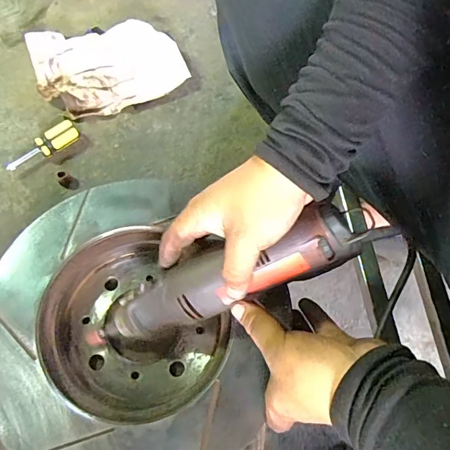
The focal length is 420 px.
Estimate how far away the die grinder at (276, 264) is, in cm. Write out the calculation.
Edge pixels: (85, 339), (348, 225)
Real span ≈ 22.4 cm
Apparent span = √((348 − 85)² + (339 − 225)²) = 287 px
Depth = focal length × real span ÷ apparent span = 420 × 22.4 ÷ 287 = 32.8 cm
